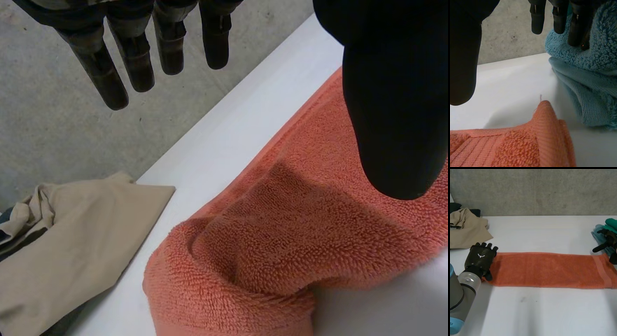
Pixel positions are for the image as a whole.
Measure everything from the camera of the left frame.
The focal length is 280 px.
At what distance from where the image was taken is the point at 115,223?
0.375m

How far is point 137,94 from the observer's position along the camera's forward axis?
0.639m

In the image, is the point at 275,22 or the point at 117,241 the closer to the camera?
the point at 117,241

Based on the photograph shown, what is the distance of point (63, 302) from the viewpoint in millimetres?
286

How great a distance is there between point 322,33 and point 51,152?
24.50 inches

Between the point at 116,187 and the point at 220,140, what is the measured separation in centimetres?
18.5

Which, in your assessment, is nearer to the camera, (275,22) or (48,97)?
(48,97)

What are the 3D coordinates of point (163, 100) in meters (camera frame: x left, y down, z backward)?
(0.148, -0.169, -0.663)

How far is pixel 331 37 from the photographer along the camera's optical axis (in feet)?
1.543

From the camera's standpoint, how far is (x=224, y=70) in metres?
0.695

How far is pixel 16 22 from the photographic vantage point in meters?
0.534

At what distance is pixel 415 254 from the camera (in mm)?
130

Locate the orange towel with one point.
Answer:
[294, 238]

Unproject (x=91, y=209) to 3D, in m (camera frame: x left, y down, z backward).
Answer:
(0.182, 0.053, -0.374)

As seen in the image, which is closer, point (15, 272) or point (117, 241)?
point (15, 272)

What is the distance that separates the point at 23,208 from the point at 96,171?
0.245 metres

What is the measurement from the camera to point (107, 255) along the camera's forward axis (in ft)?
1.093

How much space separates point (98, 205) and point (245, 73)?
0.502 meters

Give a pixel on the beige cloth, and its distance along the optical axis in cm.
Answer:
(63, 259), 30.8 cm
